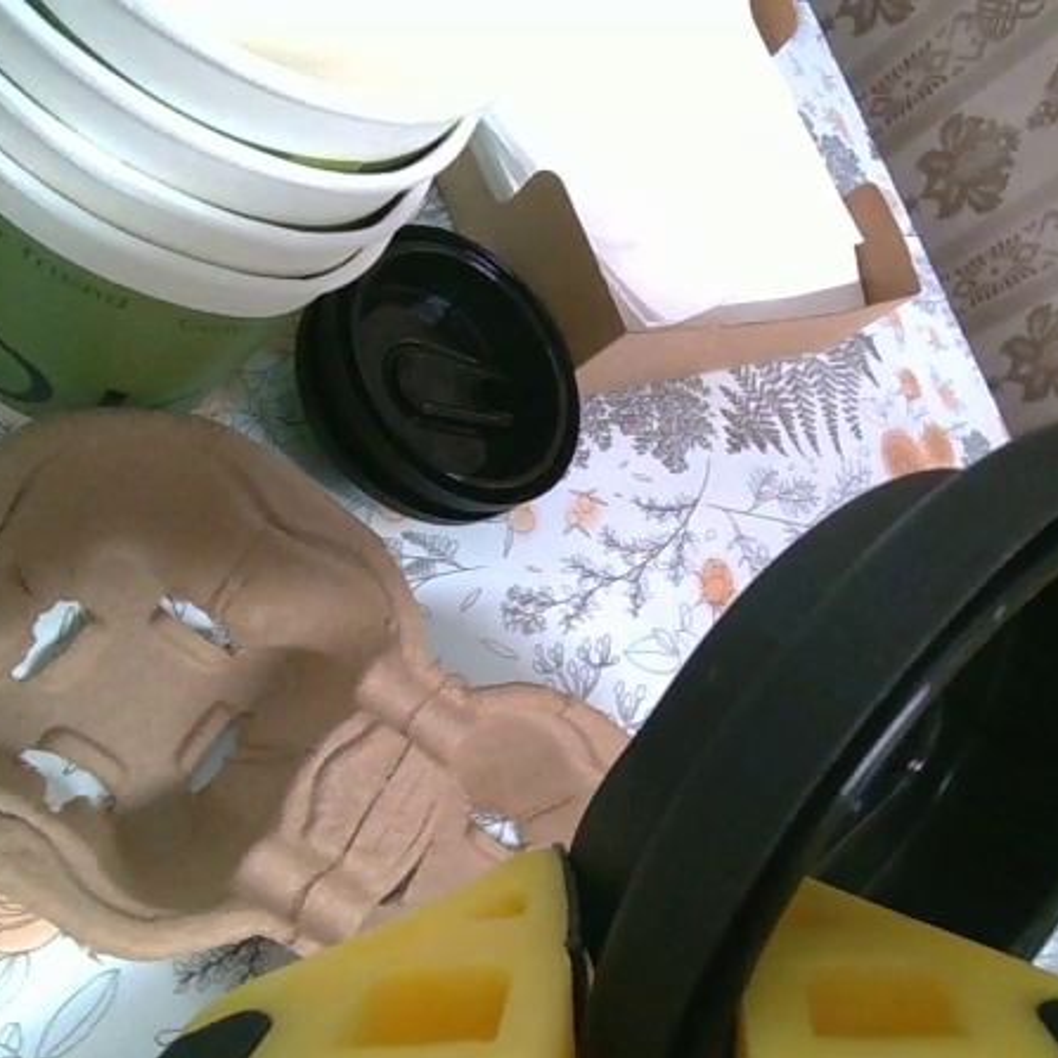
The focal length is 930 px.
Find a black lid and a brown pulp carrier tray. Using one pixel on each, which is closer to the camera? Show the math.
Black lid: at (434, 372), depth ≈ 28.9 cm
Brown pulp carrier tray: at (226, 604), depth ≈ 23.5 cm
Comparison: 23.5 < 28.9
Closer to the camera: brown pulp carrier tray
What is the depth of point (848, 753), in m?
0.059
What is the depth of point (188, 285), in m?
0.159
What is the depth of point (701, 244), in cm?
35.7
